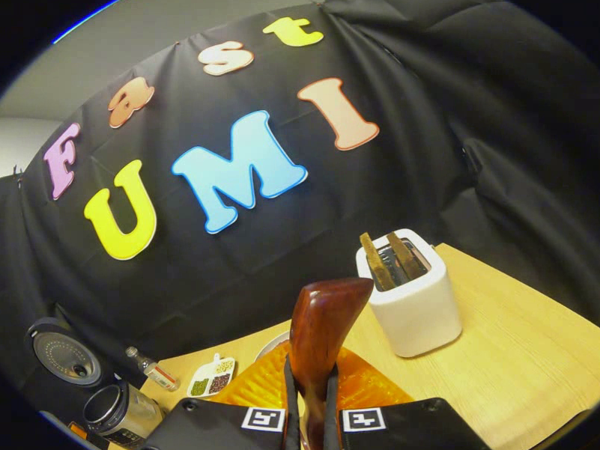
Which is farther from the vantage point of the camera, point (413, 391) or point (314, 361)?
point (413, 391)

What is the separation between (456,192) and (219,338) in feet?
3.313

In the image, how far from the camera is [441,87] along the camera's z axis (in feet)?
1.810

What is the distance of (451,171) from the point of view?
26.01 inches

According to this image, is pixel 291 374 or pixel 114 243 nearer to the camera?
pixel 291 374

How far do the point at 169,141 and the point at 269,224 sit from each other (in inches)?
18.22

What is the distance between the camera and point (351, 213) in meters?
0.717

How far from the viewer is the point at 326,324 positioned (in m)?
0.085

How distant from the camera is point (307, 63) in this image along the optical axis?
0.661 meters

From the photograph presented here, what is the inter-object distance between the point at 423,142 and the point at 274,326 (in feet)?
2.686

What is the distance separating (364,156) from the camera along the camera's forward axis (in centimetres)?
70.1

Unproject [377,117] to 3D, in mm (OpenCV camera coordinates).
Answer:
(248, -408, 686)

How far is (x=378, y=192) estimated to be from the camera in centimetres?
71.6

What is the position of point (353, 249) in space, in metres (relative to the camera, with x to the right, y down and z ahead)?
(0.168, 0.086, 0.729)

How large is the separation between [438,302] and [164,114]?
942 mm

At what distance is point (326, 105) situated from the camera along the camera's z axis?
26.70 inches

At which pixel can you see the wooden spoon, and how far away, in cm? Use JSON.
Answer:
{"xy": [322, 341], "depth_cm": 8.5}

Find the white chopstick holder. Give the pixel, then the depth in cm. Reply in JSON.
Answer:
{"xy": [416, 304], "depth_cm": 27.4}

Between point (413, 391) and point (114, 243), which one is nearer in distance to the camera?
point (413, 391)
